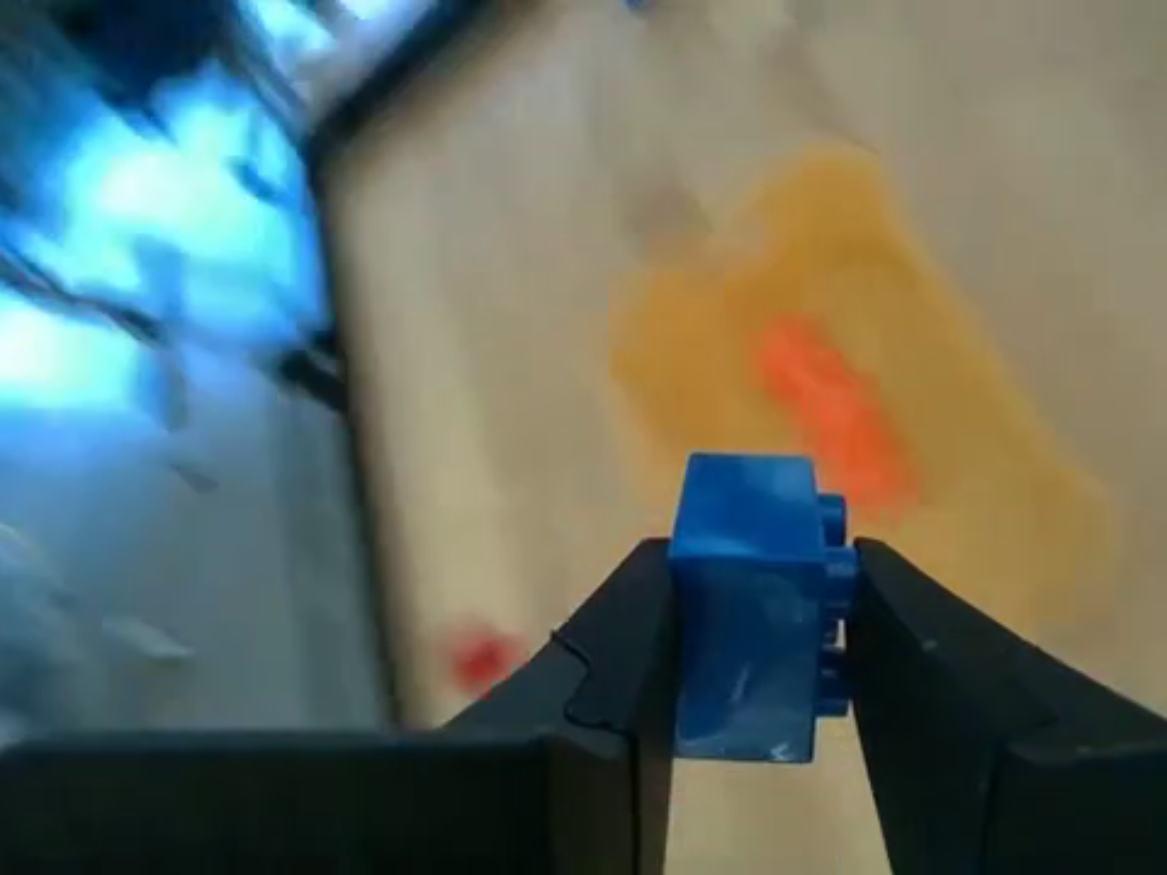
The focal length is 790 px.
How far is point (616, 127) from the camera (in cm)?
50.9
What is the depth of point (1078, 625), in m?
0.308
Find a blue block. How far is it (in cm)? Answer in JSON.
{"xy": [754, 606], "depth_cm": 9.5}
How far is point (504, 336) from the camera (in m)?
0.532
